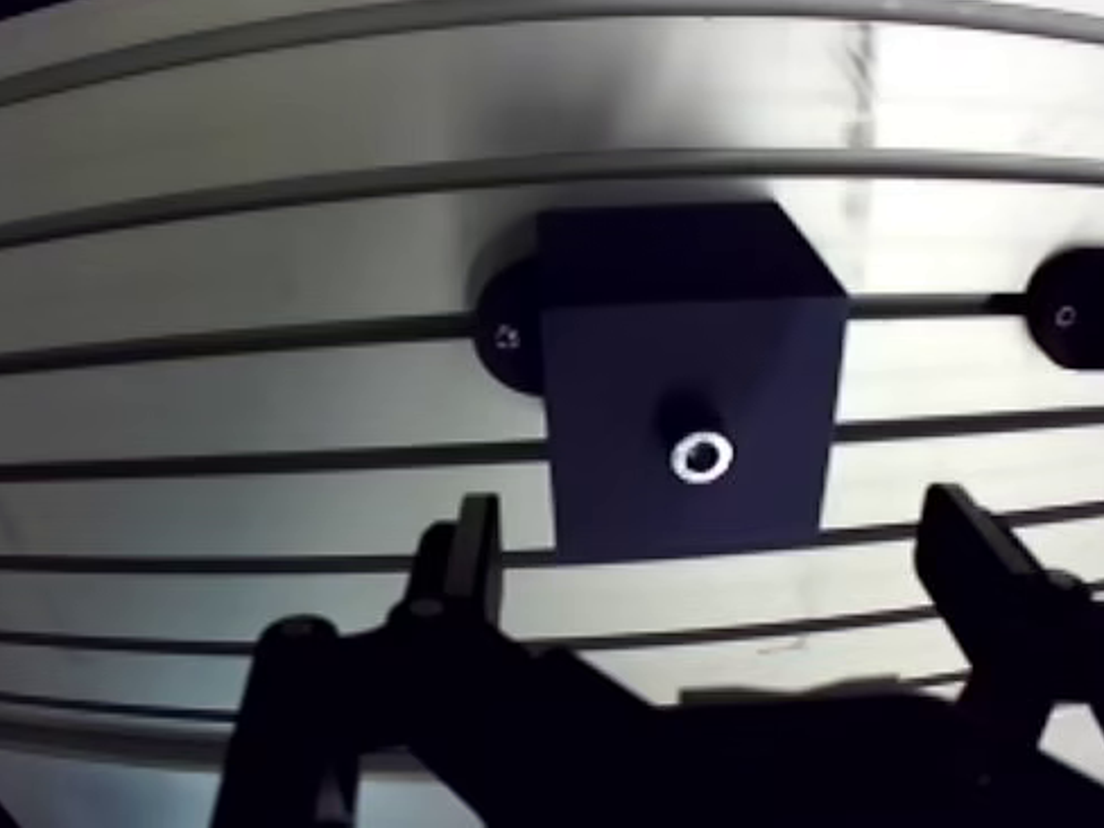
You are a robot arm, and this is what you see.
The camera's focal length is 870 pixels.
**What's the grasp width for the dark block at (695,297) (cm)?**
7.2

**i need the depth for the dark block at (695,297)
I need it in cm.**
20.2

